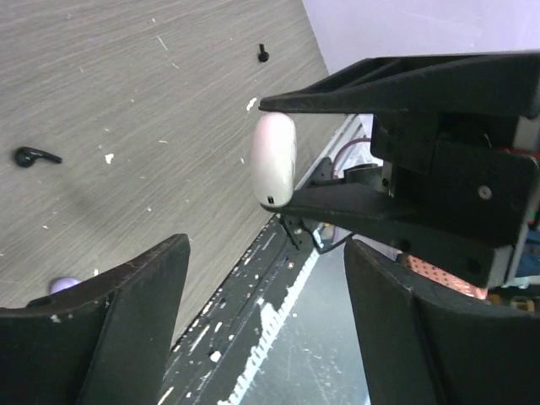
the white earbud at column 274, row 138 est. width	23 millimeters
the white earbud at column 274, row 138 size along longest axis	47 millimeters
